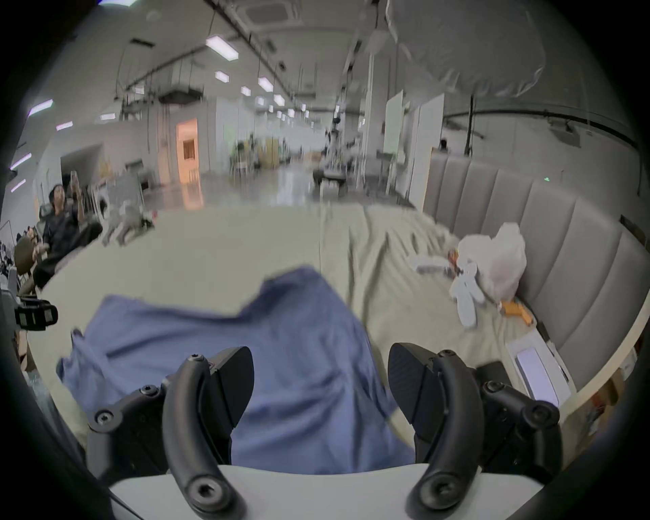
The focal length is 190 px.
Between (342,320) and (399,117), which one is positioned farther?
(399,117)

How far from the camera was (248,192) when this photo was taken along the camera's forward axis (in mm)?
3605

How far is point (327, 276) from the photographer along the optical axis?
46.0cm

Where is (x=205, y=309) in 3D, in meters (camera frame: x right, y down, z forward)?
(-0.246, 0.101, 0.338)

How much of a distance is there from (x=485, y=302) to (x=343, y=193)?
338.1 cm

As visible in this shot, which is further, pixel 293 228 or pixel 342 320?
pixel 293 228

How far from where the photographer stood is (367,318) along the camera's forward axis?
349 millimetres

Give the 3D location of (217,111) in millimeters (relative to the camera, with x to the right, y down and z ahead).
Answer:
(-3612, -4981, 4493)

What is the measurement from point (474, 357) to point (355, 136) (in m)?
7.073

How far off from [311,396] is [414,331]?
0.721ft

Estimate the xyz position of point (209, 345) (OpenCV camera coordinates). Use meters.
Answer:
(-0.199, 0.146, 0.271)

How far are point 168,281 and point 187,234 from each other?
321 millimetres

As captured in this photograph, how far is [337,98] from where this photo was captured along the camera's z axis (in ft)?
16.838

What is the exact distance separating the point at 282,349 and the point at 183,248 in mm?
523

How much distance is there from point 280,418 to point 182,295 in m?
0.344

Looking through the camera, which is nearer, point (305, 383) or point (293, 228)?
point (305, 383)

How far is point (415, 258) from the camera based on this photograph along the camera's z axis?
1.698 ft

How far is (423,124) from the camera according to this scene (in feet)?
7.412

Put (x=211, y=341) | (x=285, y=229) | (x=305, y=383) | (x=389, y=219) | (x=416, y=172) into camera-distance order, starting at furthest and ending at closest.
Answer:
(x=416, y=172), (x=389, y=219), (x=285, y=229), (x=211, y=341), (x=305, y=383)

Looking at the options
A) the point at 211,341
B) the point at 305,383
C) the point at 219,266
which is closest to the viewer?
the point at 305,383

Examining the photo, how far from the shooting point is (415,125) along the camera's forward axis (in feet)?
8.352

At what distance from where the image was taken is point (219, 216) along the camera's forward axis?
80.2cm

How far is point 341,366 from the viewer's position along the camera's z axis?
266 mm
